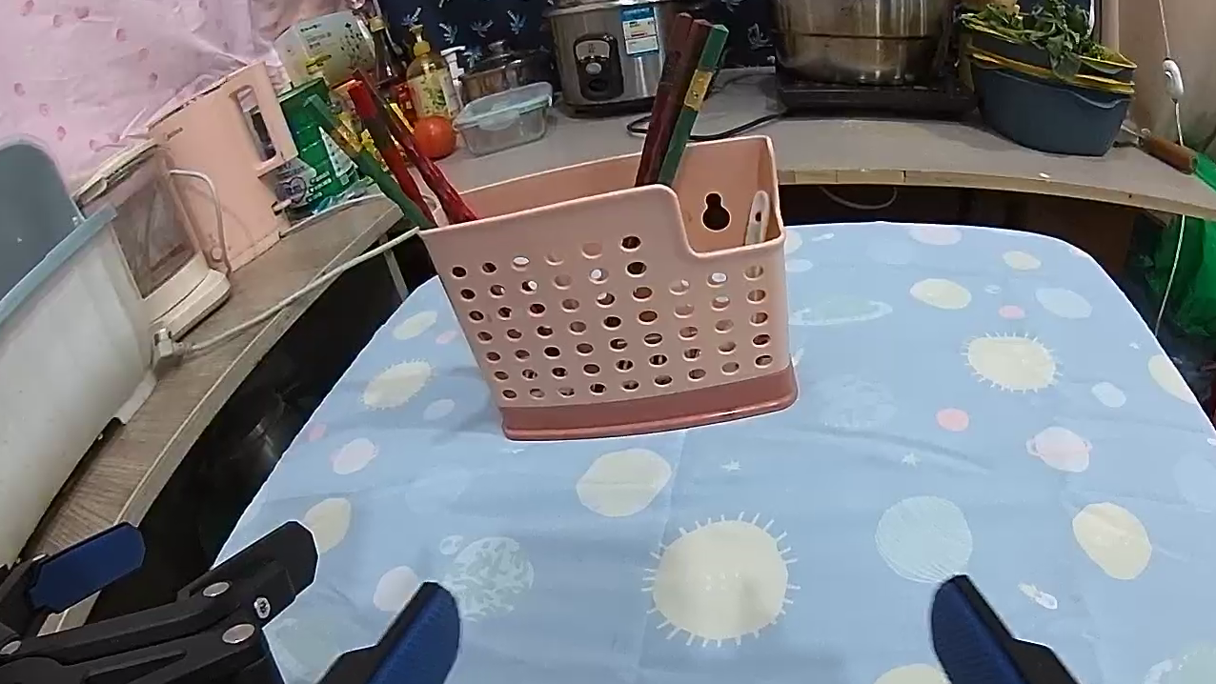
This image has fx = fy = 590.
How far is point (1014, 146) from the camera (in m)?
0.607
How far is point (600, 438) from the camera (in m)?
0.348
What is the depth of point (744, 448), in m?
0.324
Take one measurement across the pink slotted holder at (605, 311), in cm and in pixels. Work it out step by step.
Actual size ≈ 15.9 cm
Edge pixels: (592, 162), (636, 432)
Size in the image = √((636 − 592)² + (432 − 162)²) = 274 px
